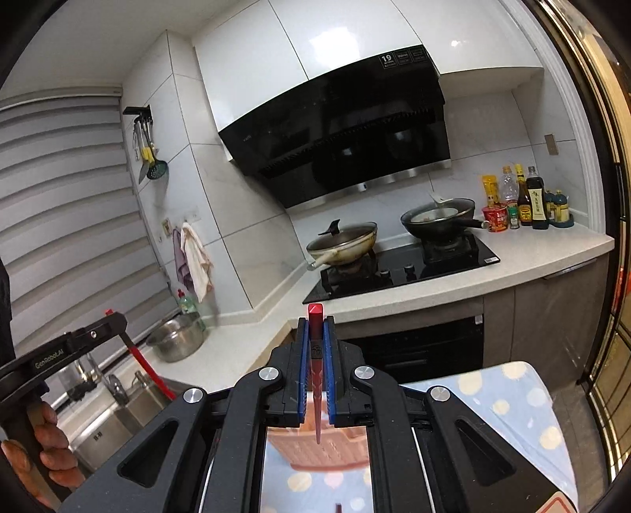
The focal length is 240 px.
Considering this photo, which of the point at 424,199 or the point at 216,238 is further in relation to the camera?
the point at 424,199

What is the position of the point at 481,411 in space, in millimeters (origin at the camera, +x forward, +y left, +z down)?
(310, -300, 266)

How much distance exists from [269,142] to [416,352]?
3.211 feet

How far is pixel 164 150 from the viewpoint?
807 mm

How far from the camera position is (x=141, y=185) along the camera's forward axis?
92.1 centimetres

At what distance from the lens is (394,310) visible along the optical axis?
0.724 metres

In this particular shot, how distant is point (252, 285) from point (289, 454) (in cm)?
71.9

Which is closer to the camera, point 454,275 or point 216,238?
point 454,275

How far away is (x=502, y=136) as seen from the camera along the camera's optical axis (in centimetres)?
84.0

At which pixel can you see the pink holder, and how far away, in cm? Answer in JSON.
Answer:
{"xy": [300, 446], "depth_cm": 29.8}

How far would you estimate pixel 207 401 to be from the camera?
0.205 ft

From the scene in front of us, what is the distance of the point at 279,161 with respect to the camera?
0.991m

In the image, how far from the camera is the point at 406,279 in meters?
0.816

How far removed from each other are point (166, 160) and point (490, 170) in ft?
4.942

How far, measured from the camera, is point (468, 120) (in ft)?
2.888

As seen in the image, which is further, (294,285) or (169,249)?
(294,285)

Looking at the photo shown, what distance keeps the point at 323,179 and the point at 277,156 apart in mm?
273

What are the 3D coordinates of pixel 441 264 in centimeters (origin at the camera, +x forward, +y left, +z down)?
(81.1, -45.4, -0.2)
